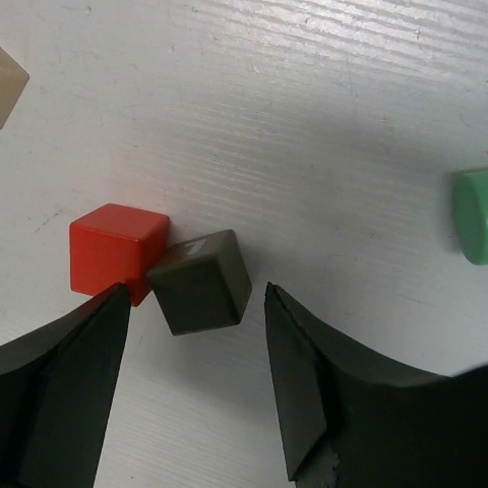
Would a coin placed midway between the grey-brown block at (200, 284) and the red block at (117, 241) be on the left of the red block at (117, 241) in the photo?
no

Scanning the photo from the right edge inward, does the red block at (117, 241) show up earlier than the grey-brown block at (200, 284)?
no

